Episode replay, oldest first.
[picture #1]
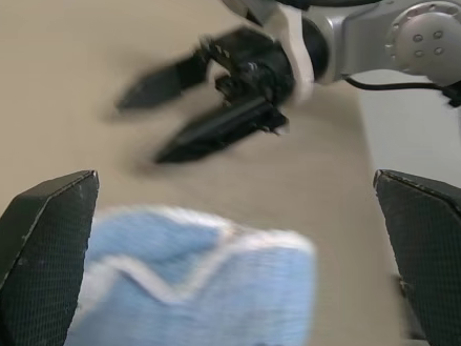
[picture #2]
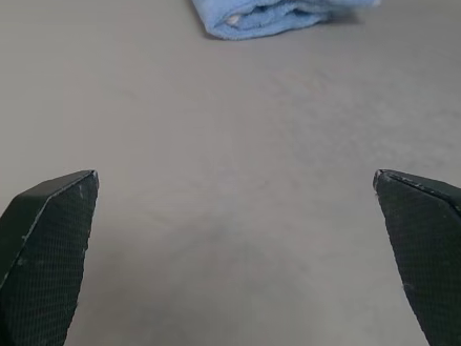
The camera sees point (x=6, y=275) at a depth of 5.9 cm.
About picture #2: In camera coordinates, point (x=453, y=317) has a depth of 7.7 cm.
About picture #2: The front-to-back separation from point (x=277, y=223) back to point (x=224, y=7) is 10.9 cm.
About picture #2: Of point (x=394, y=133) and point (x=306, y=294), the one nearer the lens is point (x=306, y=294).
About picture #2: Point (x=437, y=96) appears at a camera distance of 31.0 cm.
